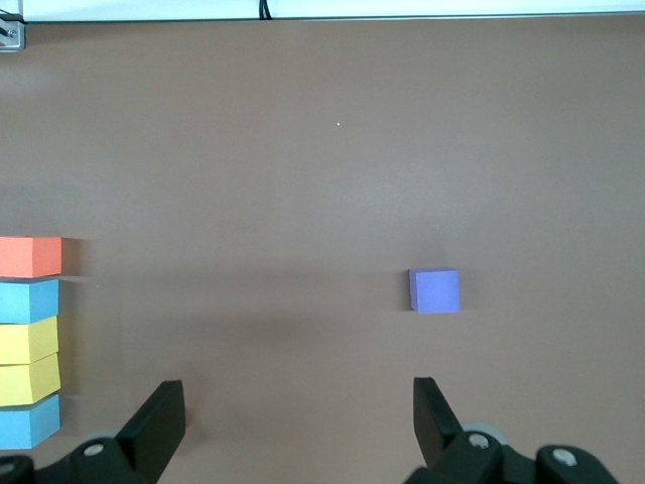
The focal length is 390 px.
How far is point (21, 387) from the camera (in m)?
0.585
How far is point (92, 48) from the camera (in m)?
0.618
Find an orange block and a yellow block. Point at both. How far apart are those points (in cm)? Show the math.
Orange block: pixel (25, 256), depth ~ 57.1 cm
Yellow block: pixel (25, 343), depth ~ 58.2 cm
Offset across the image ~ 13.1 cm
Depth offset = 58.2 - 57.1 = 1.1 cm
Total distance = sqrt(offset across the image**2 + depth offset**2) = sqrt(13.1**2 + 1.1**2) = 13.1 cm
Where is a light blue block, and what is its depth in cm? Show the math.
Location: (27, 299)
Edge pixels: (29, 279), (29, 323)
Size in the image = 323 - 279 = 44 px
Real size ~ 6.6 cm
Depth = focal length * real size / size in the image = 390 * 6.6 / 44 = 58.5 cm
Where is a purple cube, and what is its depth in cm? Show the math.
Location: (435, 284)
Edge pixels: (410, 291), (458, 289)
Size in the image = sqrt((458 - 410)**2 + (291 - 289)**2) = 48 px
Real size ~ 6.8 cm
Depth = focal length * real size / size in the image = 390 * 6.8 / 48 = 55.2 cm
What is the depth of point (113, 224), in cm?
63.0
